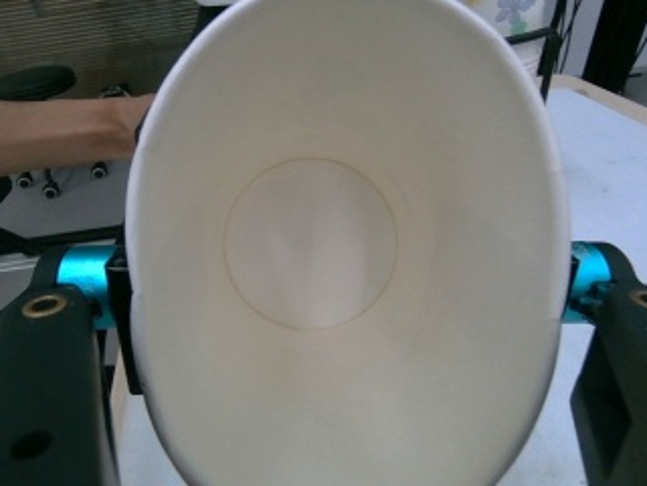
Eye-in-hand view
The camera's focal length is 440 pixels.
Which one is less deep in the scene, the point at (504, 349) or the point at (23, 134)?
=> the point at (504, 349)
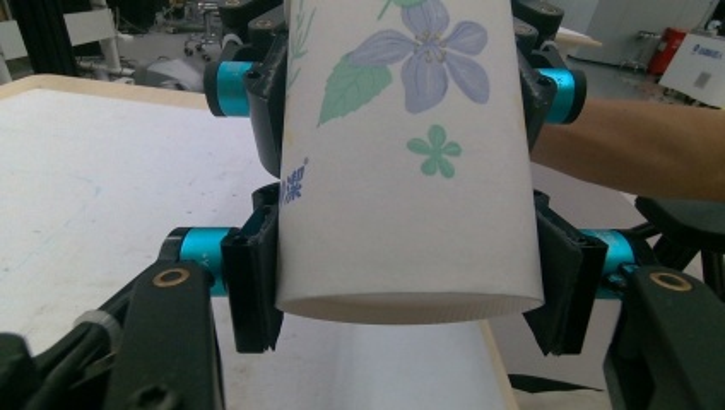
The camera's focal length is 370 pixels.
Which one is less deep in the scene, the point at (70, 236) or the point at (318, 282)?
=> the point at (318, 282)
